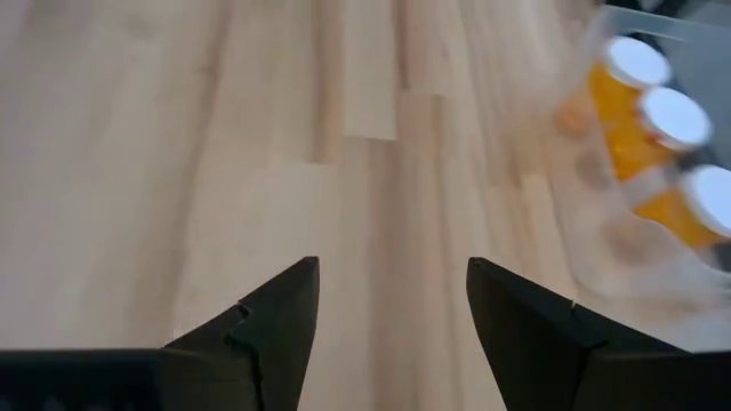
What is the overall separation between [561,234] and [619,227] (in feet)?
0.169

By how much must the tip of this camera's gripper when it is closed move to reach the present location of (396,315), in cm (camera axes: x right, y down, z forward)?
(0.9, 4.7, 11.3)

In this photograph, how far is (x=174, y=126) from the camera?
0.250 meters

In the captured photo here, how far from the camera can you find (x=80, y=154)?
23.0 centimetres

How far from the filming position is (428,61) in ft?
1.056

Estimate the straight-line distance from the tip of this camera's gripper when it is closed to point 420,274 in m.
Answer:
0.133

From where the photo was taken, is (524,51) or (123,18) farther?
(524,51)

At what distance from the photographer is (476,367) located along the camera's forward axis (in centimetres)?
21.8

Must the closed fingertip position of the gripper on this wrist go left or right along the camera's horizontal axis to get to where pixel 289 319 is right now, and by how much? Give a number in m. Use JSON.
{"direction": "left", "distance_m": 0.025}

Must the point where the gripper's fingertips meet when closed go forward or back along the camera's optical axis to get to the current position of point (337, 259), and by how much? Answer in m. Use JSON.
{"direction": "forward", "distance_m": 0.121}

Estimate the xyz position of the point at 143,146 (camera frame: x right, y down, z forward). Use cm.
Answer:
(-14.5, -3.9, 24.0)

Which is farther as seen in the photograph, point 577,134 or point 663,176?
point 577,134

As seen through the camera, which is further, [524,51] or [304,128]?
[524,51]

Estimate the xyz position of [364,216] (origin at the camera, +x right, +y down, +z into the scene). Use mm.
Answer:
(1, 6, 247)

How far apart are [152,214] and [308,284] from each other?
17.8 centimetres

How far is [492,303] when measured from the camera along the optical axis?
0.293 ft

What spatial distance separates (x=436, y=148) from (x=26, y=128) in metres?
0.274

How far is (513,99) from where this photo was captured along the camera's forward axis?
32.0cm

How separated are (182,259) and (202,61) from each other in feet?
0.512

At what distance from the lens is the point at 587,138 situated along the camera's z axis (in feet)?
0.952

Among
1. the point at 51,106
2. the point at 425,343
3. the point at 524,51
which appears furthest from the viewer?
the point at 524,51

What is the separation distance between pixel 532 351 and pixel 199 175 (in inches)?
8.74

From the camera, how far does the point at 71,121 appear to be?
23.8cm

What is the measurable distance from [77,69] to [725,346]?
49.0 centimetres

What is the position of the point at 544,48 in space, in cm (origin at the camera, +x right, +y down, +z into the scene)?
(17.7, -15.5, 35.9)

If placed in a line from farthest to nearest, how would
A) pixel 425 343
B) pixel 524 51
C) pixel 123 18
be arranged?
pixel 524 51
pixel 123 18
pixel 425 343

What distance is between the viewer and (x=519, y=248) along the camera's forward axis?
258mm
